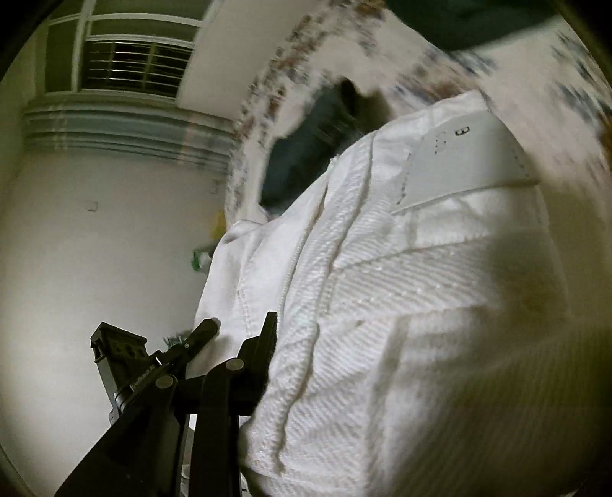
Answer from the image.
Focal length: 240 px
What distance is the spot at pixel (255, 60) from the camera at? about 3.9 ft
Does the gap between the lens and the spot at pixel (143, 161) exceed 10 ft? no
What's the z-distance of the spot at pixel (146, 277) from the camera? about 5.6 ft
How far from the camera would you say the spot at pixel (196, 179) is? about 6.9 ft
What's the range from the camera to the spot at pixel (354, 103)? about 1.1 ft
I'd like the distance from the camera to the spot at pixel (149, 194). about 5.9 ft
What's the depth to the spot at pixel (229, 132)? about 5.8 ft
